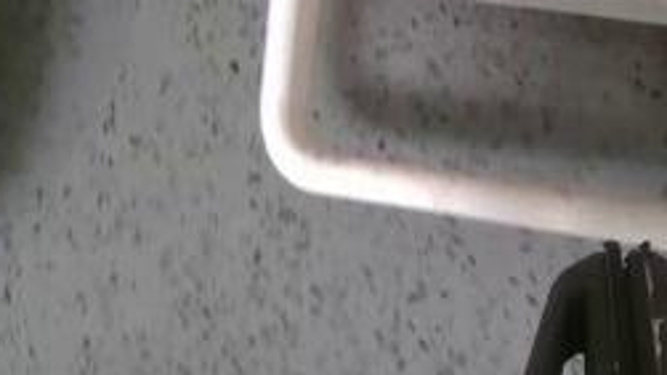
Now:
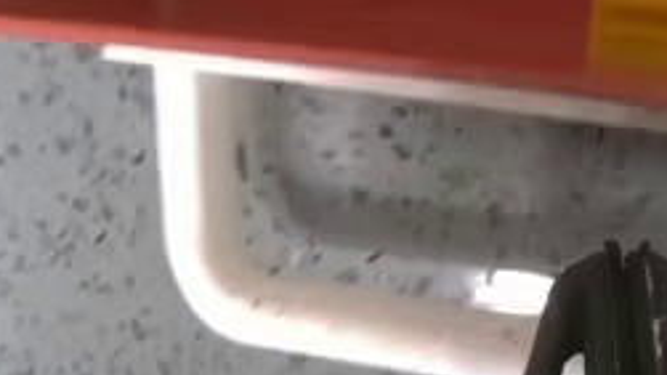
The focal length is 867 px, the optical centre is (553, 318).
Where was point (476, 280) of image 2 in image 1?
out of view
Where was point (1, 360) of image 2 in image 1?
out of view
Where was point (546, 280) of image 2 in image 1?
out of view
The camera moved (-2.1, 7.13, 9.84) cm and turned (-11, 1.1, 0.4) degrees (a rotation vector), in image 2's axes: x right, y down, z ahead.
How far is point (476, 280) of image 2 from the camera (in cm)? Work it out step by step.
Match in image 1: out of view, so can't triangulate
Depth by eye: about 17.9 cm
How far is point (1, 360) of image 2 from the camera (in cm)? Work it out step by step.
Match in image 1: out of view, so can't triangulate
Depth by eye: about 20.4 cm
